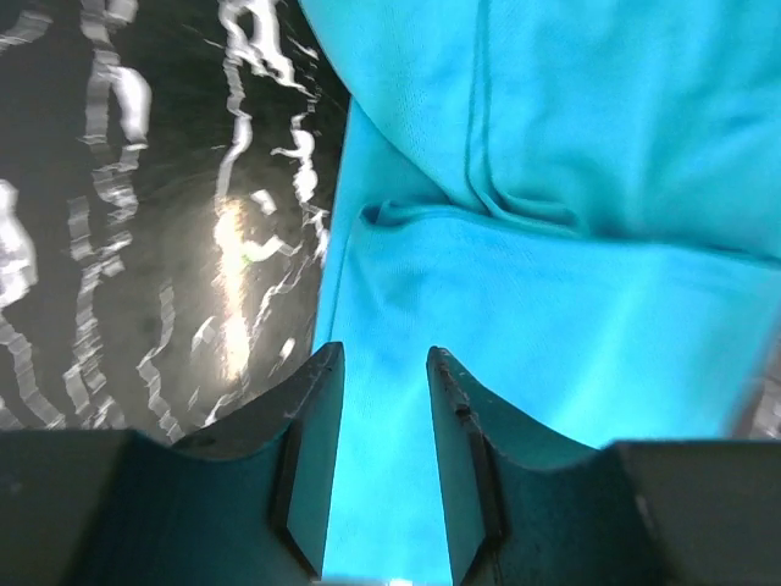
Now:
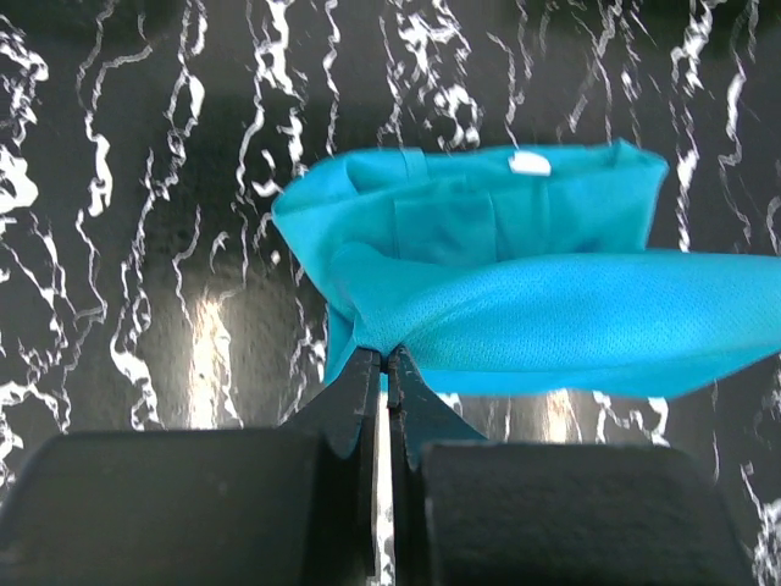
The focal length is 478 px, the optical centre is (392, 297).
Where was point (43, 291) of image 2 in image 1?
out of view
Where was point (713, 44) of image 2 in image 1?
out of view
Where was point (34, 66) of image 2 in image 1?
out of view
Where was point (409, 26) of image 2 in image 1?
out of view
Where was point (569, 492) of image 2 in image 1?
on the gripper
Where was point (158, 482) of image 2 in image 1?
on the gripper
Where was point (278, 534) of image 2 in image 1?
on the gripper
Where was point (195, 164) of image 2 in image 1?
[147, 218]
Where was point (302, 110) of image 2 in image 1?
[310, 115]
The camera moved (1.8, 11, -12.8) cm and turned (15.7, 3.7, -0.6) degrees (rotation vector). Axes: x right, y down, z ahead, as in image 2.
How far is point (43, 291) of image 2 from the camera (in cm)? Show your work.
In image 1: out of view, so can't triangulate
Depth ≈ 31.2 cm
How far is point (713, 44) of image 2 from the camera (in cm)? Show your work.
In image 1: out of view, so can't triangulate
Depth ≈ 37.0 cm
